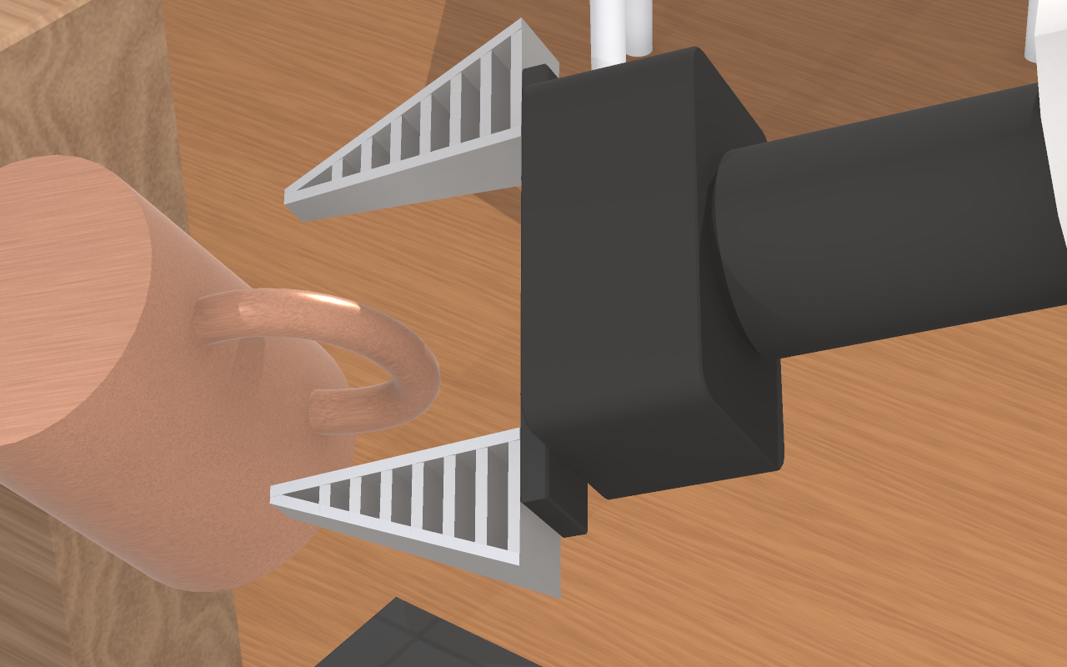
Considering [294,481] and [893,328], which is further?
[294,481]

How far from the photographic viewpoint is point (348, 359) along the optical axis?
2.212 m

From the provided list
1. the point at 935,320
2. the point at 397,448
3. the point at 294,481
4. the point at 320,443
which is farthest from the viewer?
the point at 397,448

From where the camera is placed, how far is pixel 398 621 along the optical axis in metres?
0.669

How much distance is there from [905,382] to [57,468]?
1658mm

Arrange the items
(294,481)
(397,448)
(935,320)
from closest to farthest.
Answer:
(935,320)
(294,481)
(397,448)

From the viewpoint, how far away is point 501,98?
576 mm

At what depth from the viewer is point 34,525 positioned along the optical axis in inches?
61.28

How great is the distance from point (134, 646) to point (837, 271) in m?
1.195

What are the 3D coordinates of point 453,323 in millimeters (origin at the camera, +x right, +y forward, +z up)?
(-66, 2250, 9)

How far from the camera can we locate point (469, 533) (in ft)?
1.765

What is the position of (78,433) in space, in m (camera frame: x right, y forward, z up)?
(-0.090, 0.544, -0.020)

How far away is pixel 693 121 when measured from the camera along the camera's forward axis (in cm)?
52.9

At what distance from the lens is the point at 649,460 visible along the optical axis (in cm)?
53.3

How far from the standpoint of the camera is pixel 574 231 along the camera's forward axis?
0.530 meters

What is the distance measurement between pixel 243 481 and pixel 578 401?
0.099m

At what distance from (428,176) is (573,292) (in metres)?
0.066

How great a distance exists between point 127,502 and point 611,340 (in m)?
0.118

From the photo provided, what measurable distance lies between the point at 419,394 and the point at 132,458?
6.2 cm

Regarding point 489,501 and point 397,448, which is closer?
point 489,501

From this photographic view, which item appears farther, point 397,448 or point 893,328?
point 397,448

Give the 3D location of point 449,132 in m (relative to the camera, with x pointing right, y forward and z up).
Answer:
(-0.018, 0.572, 0.042)

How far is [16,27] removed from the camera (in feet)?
4.601
